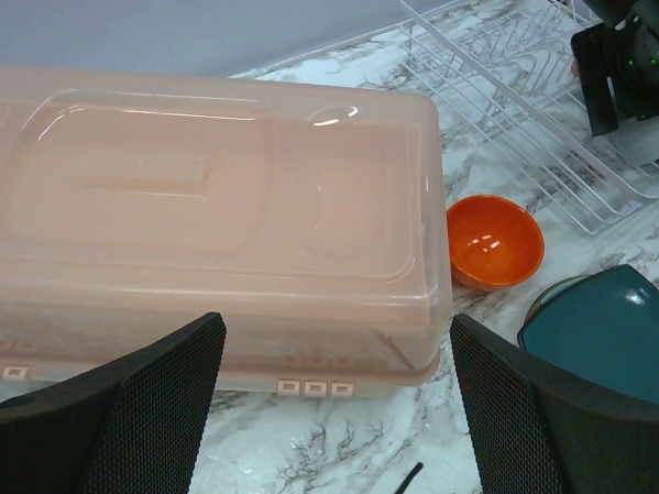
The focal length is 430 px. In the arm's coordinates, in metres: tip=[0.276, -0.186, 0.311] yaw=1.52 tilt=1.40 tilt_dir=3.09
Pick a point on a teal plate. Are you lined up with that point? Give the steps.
Teal plate: at (607, 329)
Spot straight below the gripper: (338, 446)
Gap right in the picture ≈ 0.273 m
Gap up in the picture ≈ 0.107 m
Picture right, in the arm's axes = (cos(yaw), sin(yaw)) = (cos(1.52), sin(1.52)) = (0.051, 0.999)
Picture up, in the arm's axes = (-sin(yaw), cos(yaw)) = (-0.999, 0.051)
Move = gap right × picture right + gap up × picture up = 0.273 × (0.051, 0.999) + 0.107 × (-0.999, 0.051) = (-0.093, 0.278) m
New position = tip + move = (0.276, -0.186) + (-0.093, 0.278) = (0.183, 0.092) m
Length of the move = √((-0.093)² + 0.278²) = 0.293 m
Lined up (within 0.02 m)? 0.293 ≥ 0.02, so no
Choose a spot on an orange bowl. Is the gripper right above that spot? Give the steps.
Orange bowl: at (497, 247)
Spot straight below the gripper: (338, 446)
Gap right in the picture ≈ 0.176 m
Gap up in the picture ≈ 0.206 m
Picture right, in the arm's axes = (cos(yaw), sin(yaw)) = (cos(1.52), sin(1.52)) = (0.051, 0.999)
Picture up, in the arm's axes = (-sin(yaw), cos(yaw)) = (-0.999, 0.051)
Move = gap right × picture right + gap up × picture up = 0.176 × (0.051, 0.999) + 0.206 × (-0.999, 0.051) = (-0.197, 0.186) m
New position = tip + move = (0.276, -0.186) + (-0.197, 0.186) = (0.079, 0.000) m
Length of the move = √((-0.197)² + 0.186²) = 0.271 m
Lined up (within 0.02 m)? 0.271 ≥ 0.02, so no
